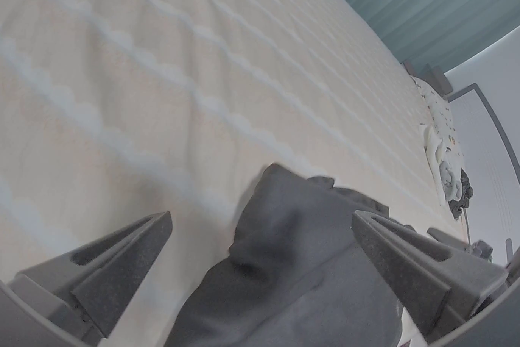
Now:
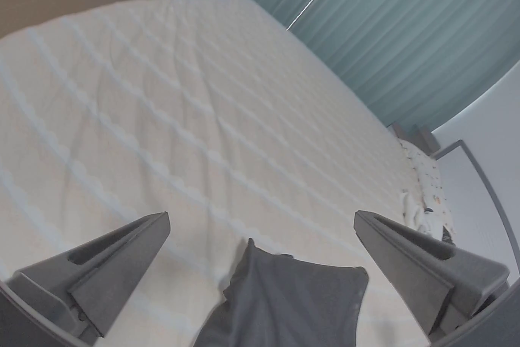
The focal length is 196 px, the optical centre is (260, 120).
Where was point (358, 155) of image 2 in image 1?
[377, 77]
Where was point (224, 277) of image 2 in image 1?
[223, 203]
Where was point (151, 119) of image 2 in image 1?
out of view
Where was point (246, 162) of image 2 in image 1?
[251, 48]
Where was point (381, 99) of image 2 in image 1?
[393, 33]
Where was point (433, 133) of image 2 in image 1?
[446, 74]
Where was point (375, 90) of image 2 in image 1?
[387, 23]
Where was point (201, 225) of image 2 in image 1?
[183, 118]
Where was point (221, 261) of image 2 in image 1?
[217, 177]
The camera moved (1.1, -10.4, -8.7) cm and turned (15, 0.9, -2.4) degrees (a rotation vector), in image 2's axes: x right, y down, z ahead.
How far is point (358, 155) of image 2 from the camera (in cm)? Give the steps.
In image 1: (377, 77)
Lens distortion: too large to triangulate
Depth by eye ≈ 69.7 cm
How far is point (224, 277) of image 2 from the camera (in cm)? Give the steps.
In image 1: (223, 203)
Lens distortion: too large to triangulate
Depth by eye ≈ 21.2 cm
